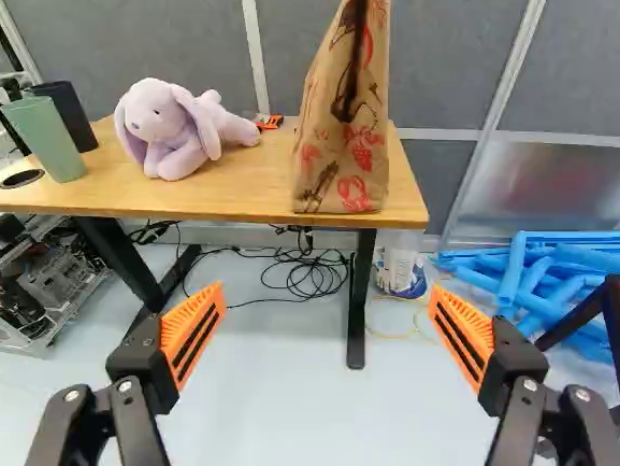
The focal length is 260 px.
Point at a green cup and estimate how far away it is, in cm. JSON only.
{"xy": [44, 136], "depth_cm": 51.4}
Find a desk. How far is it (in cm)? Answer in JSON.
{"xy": [246, 187], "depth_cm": 57.2}
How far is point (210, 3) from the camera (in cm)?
81.6
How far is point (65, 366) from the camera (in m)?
0.908
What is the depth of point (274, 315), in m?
1.111
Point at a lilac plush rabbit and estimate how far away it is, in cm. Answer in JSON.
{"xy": [171, 127], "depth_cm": 53.7}
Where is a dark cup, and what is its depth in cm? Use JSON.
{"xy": [74, 106], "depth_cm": 63.8}
